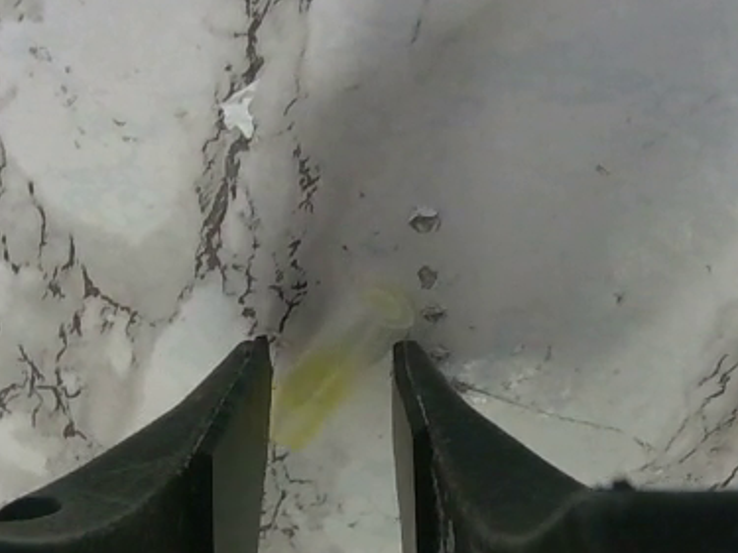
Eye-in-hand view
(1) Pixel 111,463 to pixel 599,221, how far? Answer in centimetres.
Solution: 8.6 centimetres
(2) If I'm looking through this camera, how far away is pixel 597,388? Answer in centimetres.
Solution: 14.5 centimetres
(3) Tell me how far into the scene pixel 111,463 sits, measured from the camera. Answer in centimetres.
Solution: 8.9 centimetres
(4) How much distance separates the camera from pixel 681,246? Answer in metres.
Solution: 0.129 metres
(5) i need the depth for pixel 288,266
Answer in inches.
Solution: 5.8 inches
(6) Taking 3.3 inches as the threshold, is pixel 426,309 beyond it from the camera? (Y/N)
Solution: Y
